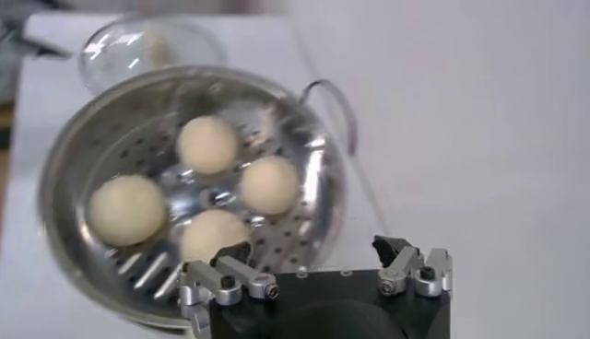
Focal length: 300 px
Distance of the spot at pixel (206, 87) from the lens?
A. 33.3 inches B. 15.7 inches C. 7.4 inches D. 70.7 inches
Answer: B
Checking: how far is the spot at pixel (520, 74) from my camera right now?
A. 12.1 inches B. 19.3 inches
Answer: A
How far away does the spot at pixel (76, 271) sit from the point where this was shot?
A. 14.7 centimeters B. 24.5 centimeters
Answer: B
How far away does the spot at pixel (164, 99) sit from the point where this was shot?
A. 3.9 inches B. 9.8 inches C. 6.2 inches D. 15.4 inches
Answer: D
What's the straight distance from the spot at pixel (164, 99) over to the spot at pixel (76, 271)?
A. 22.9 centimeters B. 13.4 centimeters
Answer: A
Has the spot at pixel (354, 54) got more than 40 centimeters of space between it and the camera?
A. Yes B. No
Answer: A
